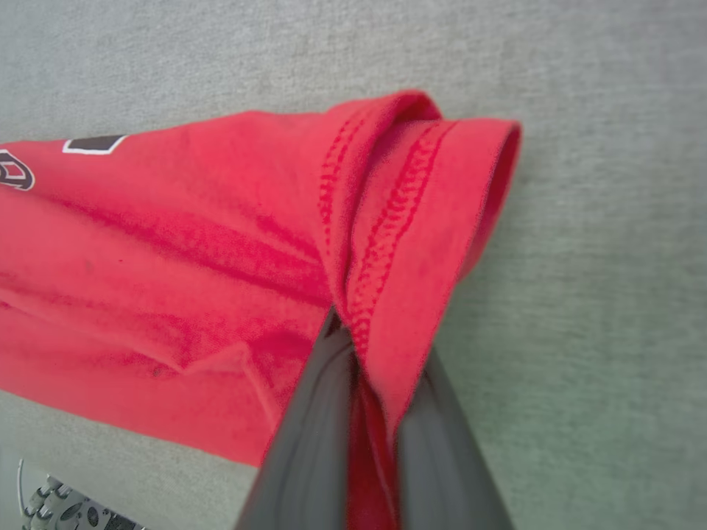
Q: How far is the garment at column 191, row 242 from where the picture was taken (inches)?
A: Estimated at 5.7 inches.
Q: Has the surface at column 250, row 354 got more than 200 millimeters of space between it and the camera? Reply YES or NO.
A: NO
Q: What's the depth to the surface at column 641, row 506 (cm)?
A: It's roughly 8.7 centimeters from the lens.
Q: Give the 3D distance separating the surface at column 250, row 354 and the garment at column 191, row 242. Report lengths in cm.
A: Just about 5.2 centimeters.
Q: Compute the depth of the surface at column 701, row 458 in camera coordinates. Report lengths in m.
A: I'd estimate 0.083 meters.
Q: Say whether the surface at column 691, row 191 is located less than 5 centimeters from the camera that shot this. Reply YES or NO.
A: NO
